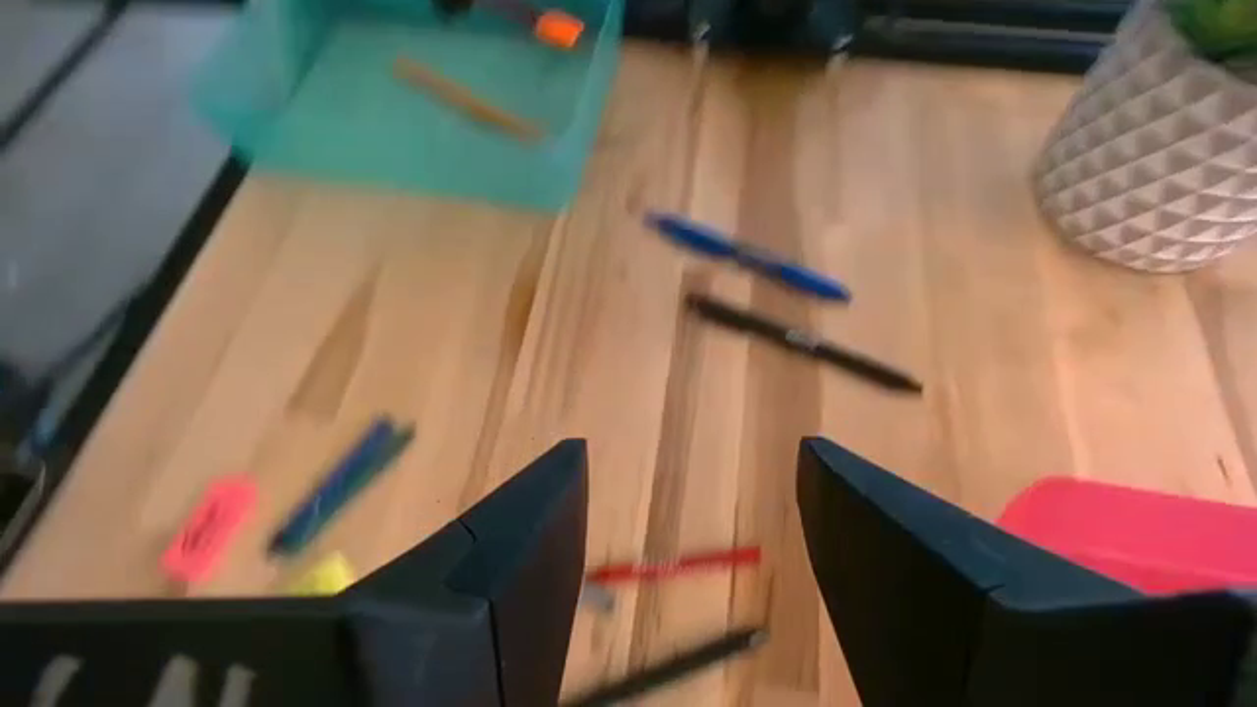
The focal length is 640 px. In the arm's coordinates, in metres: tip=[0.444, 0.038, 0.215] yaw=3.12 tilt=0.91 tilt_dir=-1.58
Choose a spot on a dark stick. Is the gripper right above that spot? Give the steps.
Dark stick: pixel (658, 674)
Where the gripper would land: (669, 642)
Gap right in the picture: about -0.005 m
Gap up in the picture: about -0.014 m
Picture right, in the arm's axes = (cos(yaw), sin(yaw)) = (cos(3.12), sin(3.12)) = (-1.000, 0.022)
Picture up, in the arm's axes = (-sin(yaw), cos(yaw)) = (-0.022, -1.000)
Move = gap right * picture right + gap up * picture up = -0.005 * (-1.000, 0.022) + (-0.014) * (-0.022, -1.000) = (0.005, 0.014) m
New position = tip + move = (0.444, 0.038) + (0.005, 0.014) = (0.449, 0.052) m
Length of the move = sqrt(0.005^2 + 0.014^2) = 0.015 m
Lined up (within 0.02 m)? 0.015 < 0.02, so yes
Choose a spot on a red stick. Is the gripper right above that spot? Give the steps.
Red stick: pixel (678, 566)
Where the gripper would land: (669, 642)
Gap right in the picture: about 0.005 m
Gap up in the picture: about 0.034 m
Picture right, in the arm's axes = (cos(yaw), sin(yaw)) = (cos(3.12), sin(3.12)) = (-1.000, 0.022)
Picture up, in the arm's axes = (-sin(yaw), cos(yaw)) = (-0.022, -1.000)
Move = gap right * picture right + gap up * picture up = 0.005 * (-1.000, 0.022) + 0.034 * (-0.022, -1.000) = (-0.006, -0.034) m
New position = tip + move = (0.444, 0.038) + (-0.006, -0.034) = (0.438, 0.004) m
Length of the move = sqrt((-0.006)^2 + (-0.034)^2) = 0.035 m
Lined up (within 0.02 m)? 0.035 >= 0.02, so no
